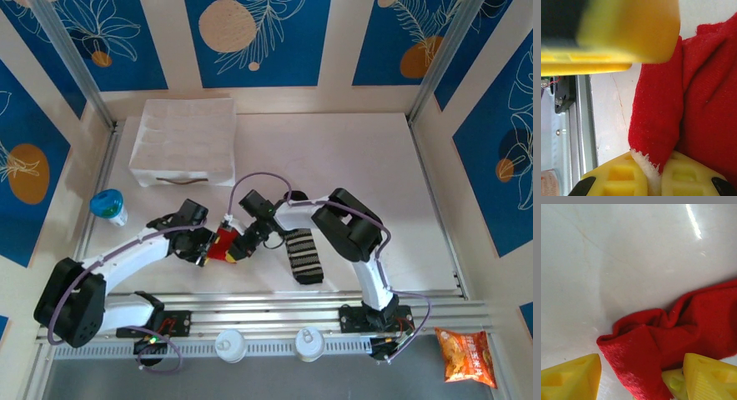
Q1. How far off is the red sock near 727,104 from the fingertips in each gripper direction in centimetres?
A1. right 3.4 cm; up 3.7 cm; back 0.2 cm

